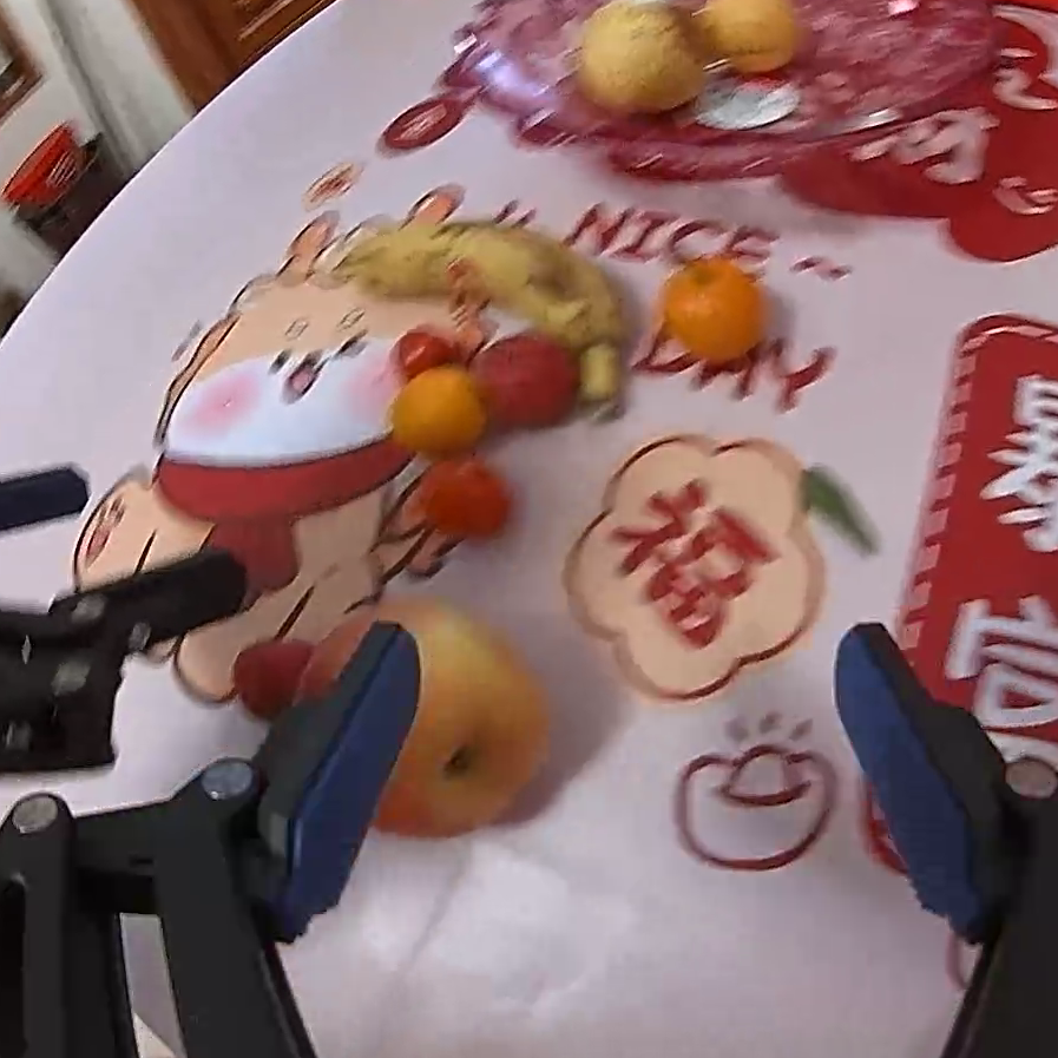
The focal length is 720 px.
the orange at (x=713, y=304) distance to camera:
9 inches
depth of the apple at (x=477, y=741):
6 inches
